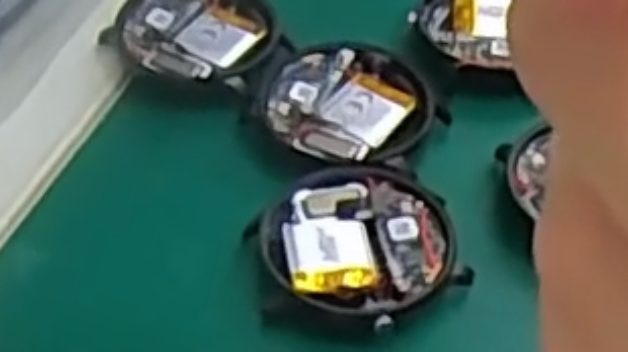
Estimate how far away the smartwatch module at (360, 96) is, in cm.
31.7
